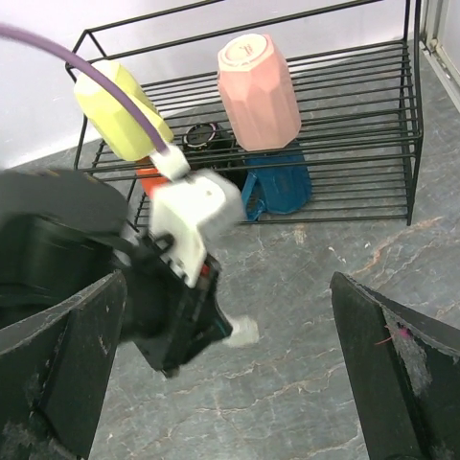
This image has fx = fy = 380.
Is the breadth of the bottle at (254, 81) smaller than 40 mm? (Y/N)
N

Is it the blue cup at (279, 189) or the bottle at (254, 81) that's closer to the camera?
The bottle.

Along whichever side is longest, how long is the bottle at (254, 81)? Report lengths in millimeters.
It measures roughly 122 mm.

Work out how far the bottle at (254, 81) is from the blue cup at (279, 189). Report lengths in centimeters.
Roughly 16.5 cm in a straight line.

